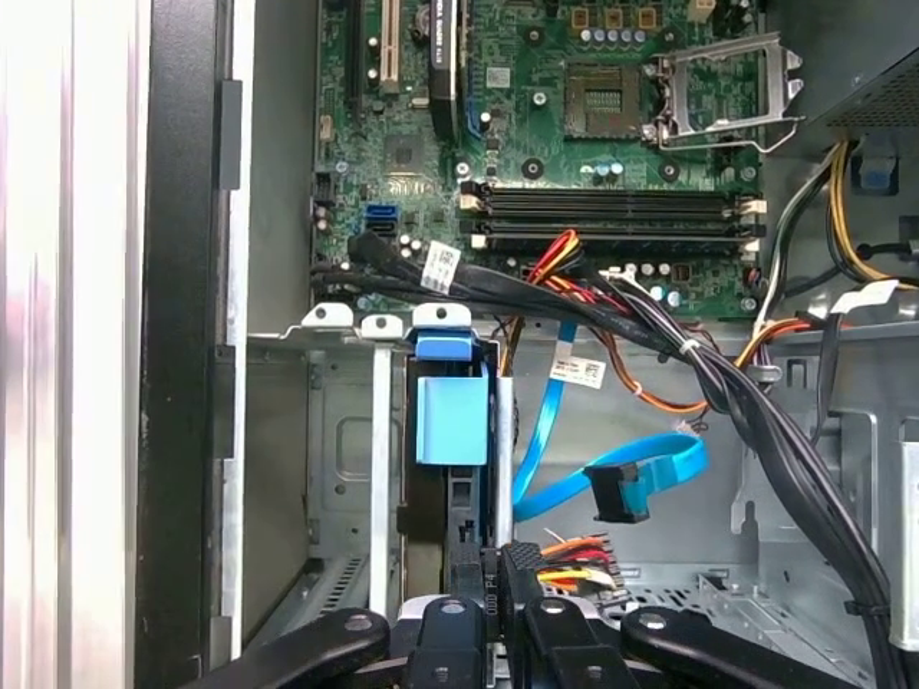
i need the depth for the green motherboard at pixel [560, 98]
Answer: 31.4 centimetres
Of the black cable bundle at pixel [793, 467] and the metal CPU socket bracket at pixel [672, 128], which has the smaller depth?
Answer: The black cable bundle
